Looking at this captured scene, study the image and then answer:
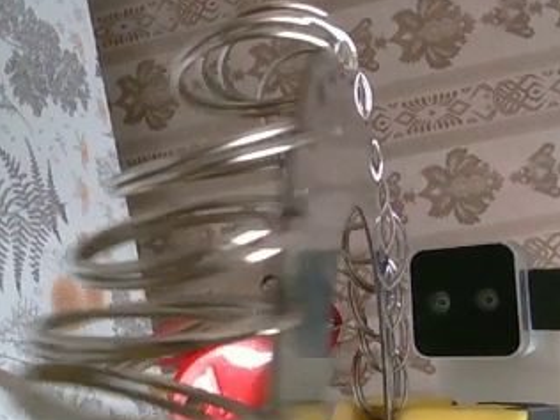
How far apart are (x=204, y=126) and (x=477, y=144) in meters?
0.253

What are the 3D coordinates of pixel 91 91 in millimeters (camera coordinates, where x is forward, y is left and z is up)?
(593, 162, 102)

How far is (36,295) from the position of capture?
45.8 centimetres

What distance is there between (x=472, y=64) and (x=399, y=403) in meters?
0.488

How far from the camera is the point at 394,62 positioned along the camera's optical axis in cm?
62.3

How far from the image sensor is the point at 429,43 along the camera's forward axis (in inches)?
24.25

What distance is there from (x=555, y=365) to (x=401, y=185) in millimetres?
394

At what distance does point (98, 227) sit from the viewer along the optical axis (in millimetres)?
562

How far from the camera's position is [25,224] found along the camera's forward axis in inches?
18.16

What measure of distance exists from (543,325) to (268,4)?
1.537ft

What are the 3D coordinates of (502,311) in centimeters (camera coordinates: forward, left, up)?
(24.8, -8.0, -3.6)

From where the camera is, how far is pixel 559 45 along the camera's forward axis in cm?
59.4

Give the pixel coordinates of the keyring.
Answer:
(277, 236)

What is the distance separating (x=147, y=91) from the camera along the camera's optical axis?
67.2cm

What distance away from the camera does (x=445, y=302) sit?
0.258m
